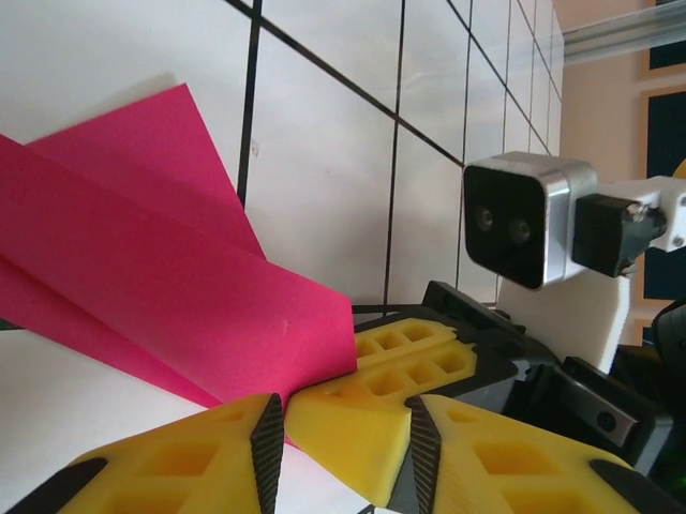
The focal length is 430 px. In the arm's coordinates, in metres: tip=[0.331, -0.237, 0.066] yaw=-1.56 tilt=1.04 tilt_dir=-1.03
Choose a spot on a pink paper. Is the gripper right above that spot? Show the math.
Pink paper: pixel (241, 326)
Going straight down, the gripper lands at: (222, 382)
Gap right in the picture: about 0.001 m
Gap up in the picture: about 0.016 m
Picture right, in the arm's axes = (cos(yaw), sin(yaw)) = (cos(-1.56), sin(-1.56)) = (0.011, -1.000)
Picture up, in the arm's axes = (-sin(yaw), cos(yaw)) = (1.000, 0.011)
Move = gap right * picture right + gap up * picture up = 0.001 * (0.011, -1.000) + 0.016 * (1.000, 0.011) = (0.016, -0.001) m
Goal = tip + move = (0.331, -0.237) + (0.016, -0.001) = (0.347, -0.238) m
Distance to move = sqrt(0.016^2 + (-0.001)^2) = 0.016 m
Lined up (within 0.02 m)? 0.016 < 0.02, so yes
